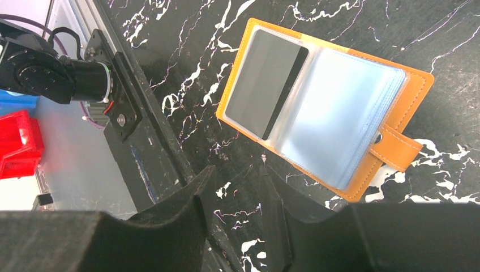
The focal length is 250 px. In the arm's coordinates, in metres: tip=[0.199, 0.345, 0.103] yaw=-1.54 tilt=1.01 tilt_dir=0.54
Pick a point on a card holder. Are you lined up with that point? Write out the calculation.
Card holder: pixel (317, 96)
Where the gripper would land, going straight down: (290, 158)
Gap right in the image ≈ 0.025 m
Gap up in the image ≈ 0.049 m
Image right, in the arm's axes = (cos(yaw), sin(yaw)) = (cos(-1.54), sin(-1.54)) = (0.031, -1.000)
Image up, in the arm's axes = (-sin(yaw), cos(yaw)) = (1.000, 0.031)
Move = gap right * image right + gap up * image up = 0.025 * (0.031, -1.000) + 0.049 * (1.000, 0.031) = (0.050, -0.023) m
Target = tip + move = (0.199, 0.345) + (0.050, -0.023) = (0.249, 0.322) m
Length of the move = sqrt(0.050^2 + (-0.023)^2) = 0.055 m
Lined up (within 0.02 m)? 0.055 >= 0.02, so no
